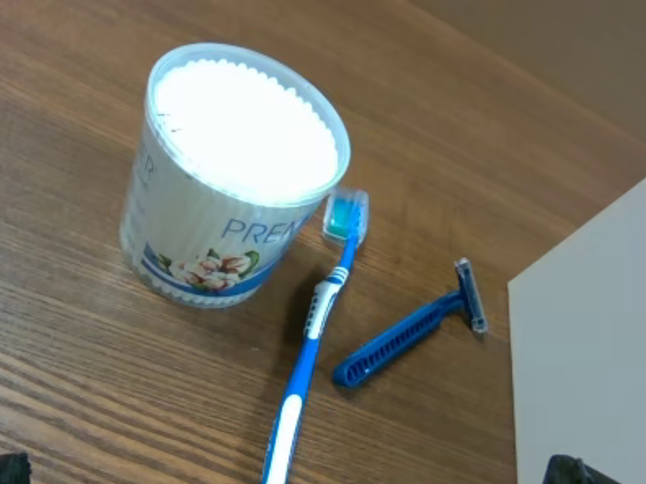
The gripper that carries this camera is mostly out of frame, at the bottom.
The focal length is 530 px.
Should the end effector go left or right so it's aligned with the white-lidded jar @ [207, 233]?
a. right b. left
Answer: b
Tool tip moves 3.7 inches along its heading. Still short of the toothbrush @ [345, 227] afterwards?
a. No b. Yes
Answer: b
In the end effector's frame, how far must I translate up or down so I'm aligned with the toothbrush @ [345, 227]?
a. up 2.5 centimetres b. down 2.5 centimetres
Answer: b
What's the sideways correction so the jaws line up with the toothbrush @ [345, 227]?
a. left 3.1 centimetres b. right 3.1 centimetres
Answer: b
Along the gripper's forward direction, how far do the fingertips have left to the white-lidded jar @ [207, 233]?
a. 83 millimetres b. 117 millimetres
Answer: b
